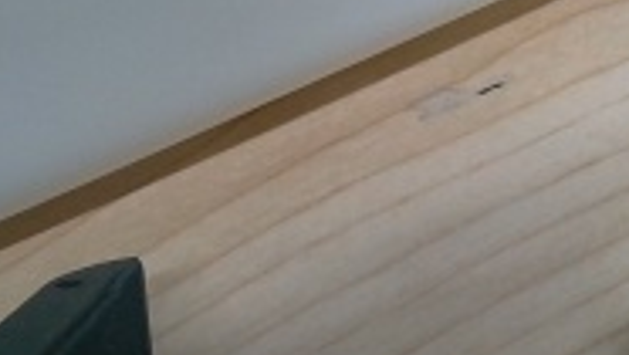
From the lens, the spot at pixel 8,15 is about 8.6 cm away.
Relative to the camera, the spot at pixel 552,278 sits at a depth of 10.9 cm.
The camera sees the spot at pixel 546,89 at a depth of 13.0 cm.
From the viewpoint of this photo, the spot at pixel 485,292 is 10.8 cm away.
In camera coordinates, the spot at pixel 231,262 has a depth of 11.3 cm.
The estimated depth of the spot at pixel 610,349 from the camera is 10.1 cm.
